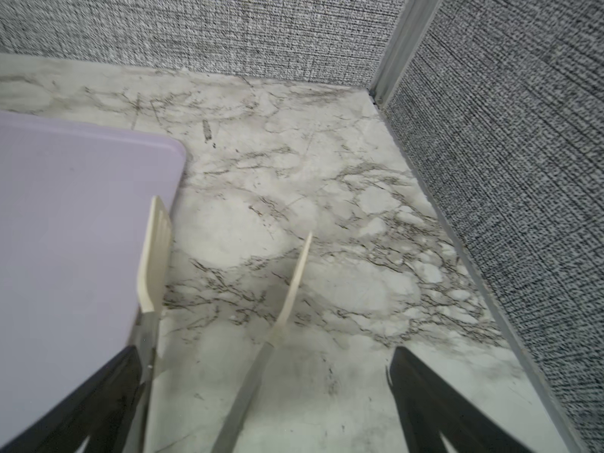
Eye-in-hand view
camera-to-spot at pixel <553, 208> distance (metres): 0.30
more remote of the spot at pixel <150, 278> and the spot at pixel <85, 177>: spot at pixel <85, 177>
depth reading for the spot at pixel <188, 219> (metres): 0.25
the spot at pixel <317, 356> distance from lens (metres): 0.21
the spot at pixel <194, 48> vs the spot at pixel <16, 245> closest: spot at pixel <16, 245>
d(the spot at pixel <194, 48>, the spot at pixel <317, 356>) (metres): 0.48
